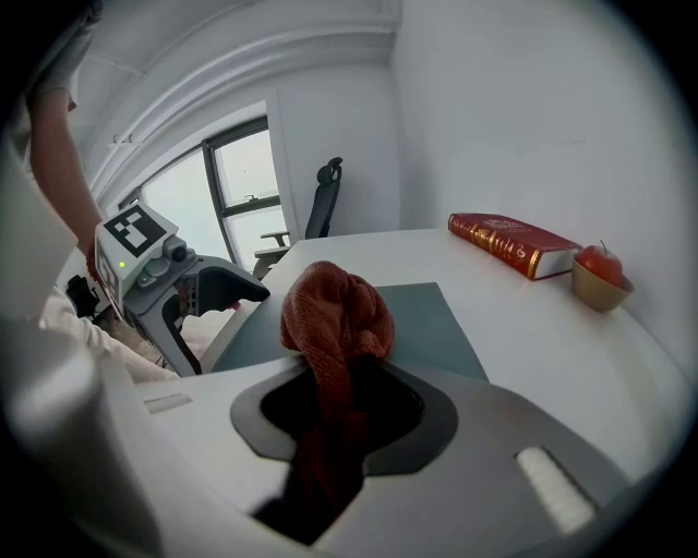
> Do you think the point at 458,332 or the point at 329,340 is closer to the camera?
The point at 329,340.
> How much more distant from the viewpoint is the point at 375,230 than the point at 445,136? Round it.
0.97 meters.
> Which of the rust-red cloth at 333,311 and the point at 208,209 is at the front, depth-wise?
The rust-red cloth at 333,311.
> Which has the lower depth value, the point at 461,342 or the point at 279,217?
The point at 461,342.
> how far away is the point at 279,217 from the rust-red cloth at 333,311
Round it.
1.85 meters.
> Find the real distance, not the image one, between the point at 445,136 and the point at 458,332. Round it.
0.86 meters.
